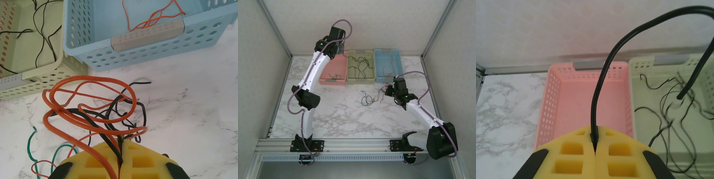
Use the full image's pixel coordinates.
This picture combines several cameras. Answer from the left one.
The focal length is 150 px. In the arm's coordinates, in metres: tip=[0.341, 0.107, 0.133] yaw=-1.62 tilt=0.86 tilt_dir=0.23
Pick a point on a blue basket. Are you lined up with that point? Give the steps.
Blue basket: at (167, 48)
Going straight down, the gripper lands at: (147, 146)
Gap right in the picture ≈ 0.041 m
Gap up in the picture ≈ 0.126 m
Picture right, in the arm's axes = (cos(yaw), sin(yaw)) = (cos(-1.62), sin(-1.62)) = (-0.049, -0.999)
Picture up, in the arm's axes = (-sin(yaw), cos(yaw)) = (0.999, -0.049)
Move = gap right * picture right + gap up * picture up = 0.041 * (-0.049, -0.999) + 0.126 * (0.999, -0.049) = (0.124, -0.047) m
Goal = tip + move = (0.341, 0.107) + (0.124, -0.047) = (0.465, 0.060) m
Length of the move = sqrt(0.124^2 + (-0.047)^2) = 0.133 m
Lined up (within 0.02 m)? 0.133 >= 0.02, so no
